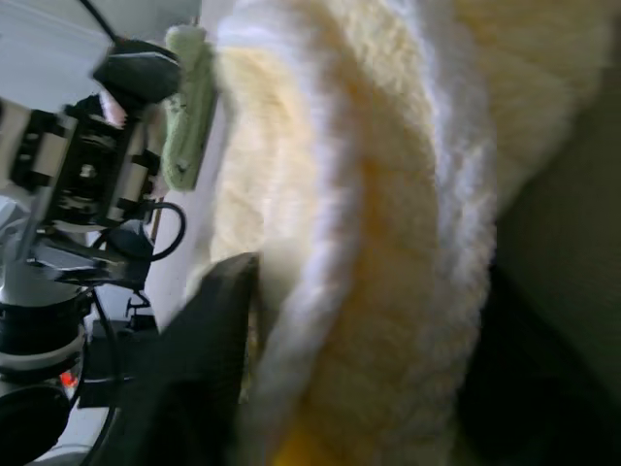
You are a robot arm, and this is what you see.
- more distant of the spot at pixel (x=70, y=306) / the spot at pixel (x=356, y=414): The spot at pixel (x=70, y=306).
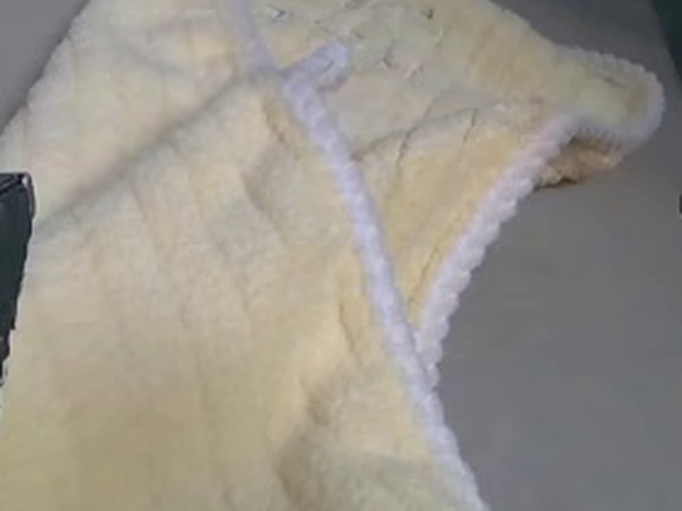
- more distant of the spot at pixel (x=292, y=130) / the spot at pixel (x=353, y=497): The spot at pixel (x=292, y=130).
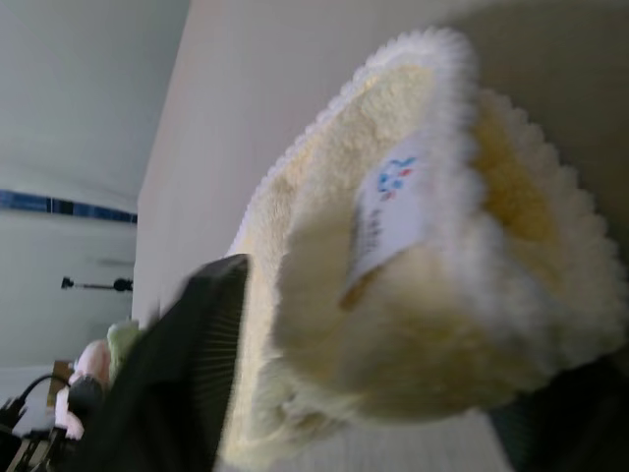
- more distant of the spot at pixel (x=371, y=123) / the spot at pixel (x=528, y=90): The spot at pixel (x=371, y=123).
